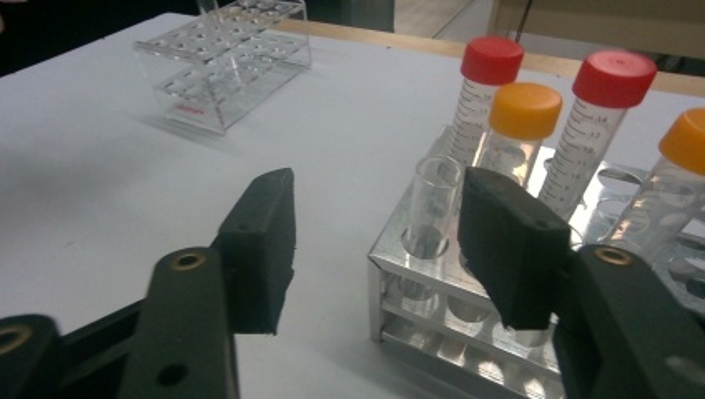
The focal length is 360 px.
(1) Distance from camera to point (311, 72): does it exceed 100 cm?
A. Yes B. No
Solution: B.
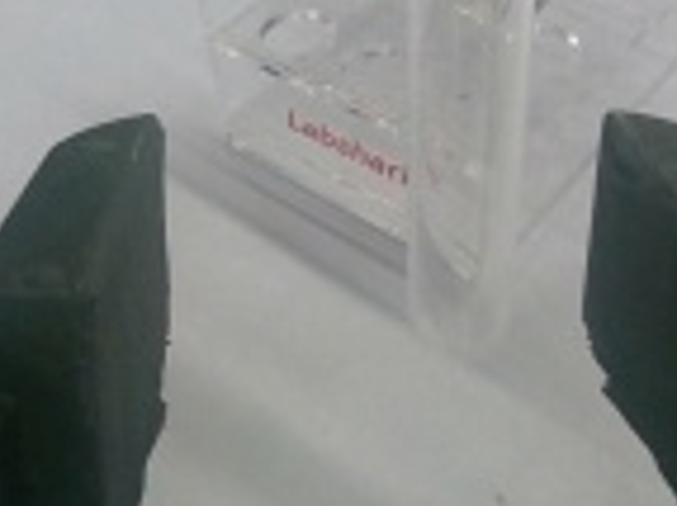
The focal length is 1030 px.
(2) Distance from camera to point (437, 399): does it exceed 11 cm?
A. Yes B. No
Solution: A.
